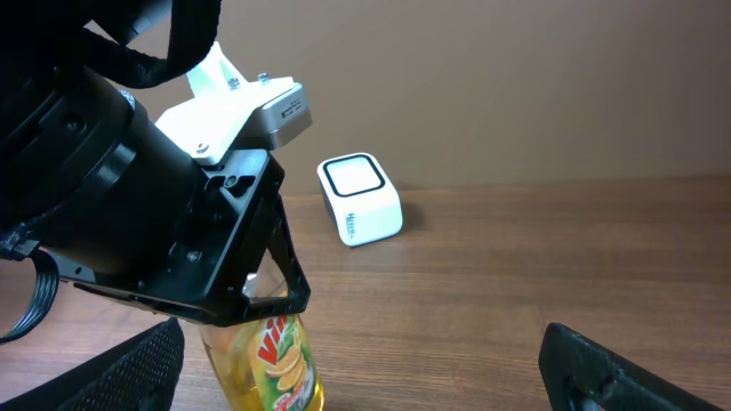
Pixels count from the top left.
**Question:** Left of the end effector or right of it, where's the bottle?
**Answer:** Left

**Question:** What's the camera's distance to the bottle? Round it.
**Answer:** 0.19 metres

